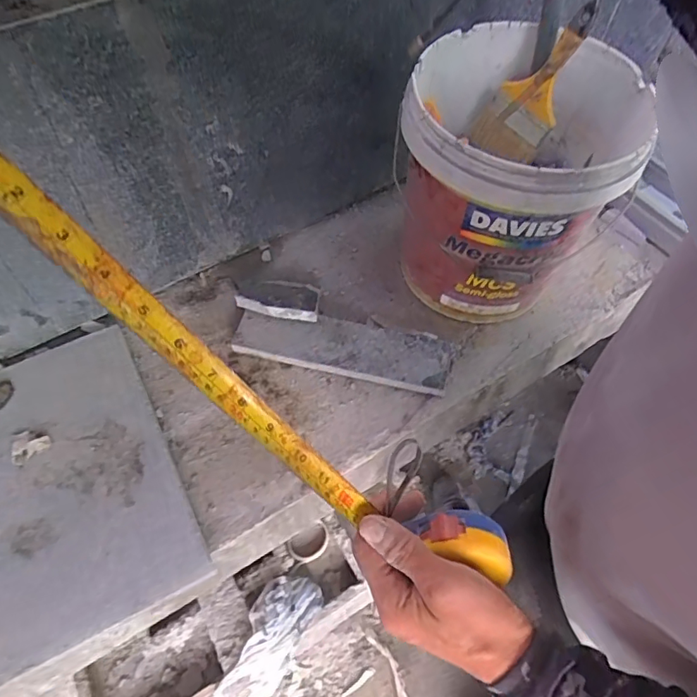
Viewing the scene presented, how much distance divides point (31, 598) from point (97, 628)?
87 millimetres

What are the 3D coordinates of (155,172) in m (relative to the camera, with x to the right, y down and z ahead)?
(-0.260, -0.237, 0.683)

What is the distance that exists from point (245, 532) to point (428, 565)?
1.297 ft

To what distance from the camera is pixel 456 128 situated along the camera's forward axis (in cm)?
77.4

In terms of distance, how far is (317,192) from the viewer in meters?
0.885

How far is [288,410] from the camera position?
738 mm

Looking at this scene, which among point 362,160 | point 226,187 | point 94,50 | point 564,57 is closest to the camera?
point 94,50

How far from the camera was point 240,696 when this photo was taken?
86.9 cm

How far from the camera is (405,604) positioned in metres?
0.326

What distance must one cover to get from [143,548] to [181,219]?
46.3 cm

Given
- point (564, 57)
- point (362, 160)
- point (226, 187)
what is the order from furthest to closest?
point (362, 160) > point (226, 187) > point (564, 57)

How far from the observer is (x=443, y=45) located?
66.6cm

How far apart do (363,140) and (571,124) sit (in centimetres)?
32.0

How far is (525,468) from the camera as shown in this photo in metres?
1.517

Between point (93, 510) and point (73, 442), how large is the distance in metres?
0.105

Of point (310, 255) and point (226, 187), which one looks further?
point (310, 255)

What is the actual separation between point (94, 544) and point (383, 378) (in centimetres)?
43.5

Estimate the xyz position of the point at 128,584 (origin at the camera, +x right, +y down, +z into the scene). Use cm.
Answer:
(-25.8, 27.6, 59.3)

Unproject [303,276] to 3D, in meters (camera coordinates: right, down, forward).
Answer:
(-0.078, -0.123, 0.869)

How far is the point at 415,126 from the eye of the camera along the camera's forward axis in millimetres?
596

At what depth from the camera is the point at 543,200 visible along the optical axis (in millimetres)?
556

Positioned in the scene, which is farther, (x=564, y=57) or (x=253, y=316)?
(x=253, y=316)
